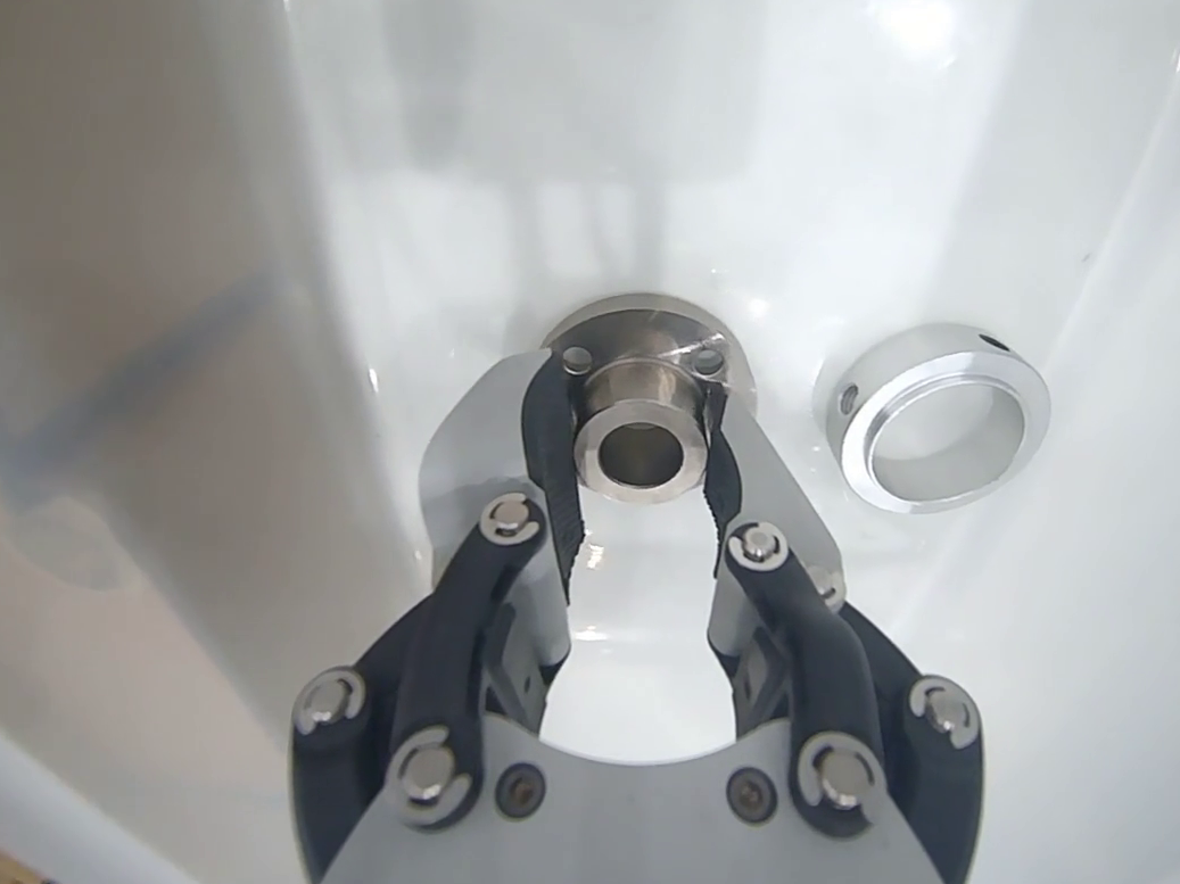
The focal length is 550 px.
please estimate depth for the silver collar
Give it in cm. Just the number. 14.0
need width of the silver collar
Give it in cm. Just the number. 4.8
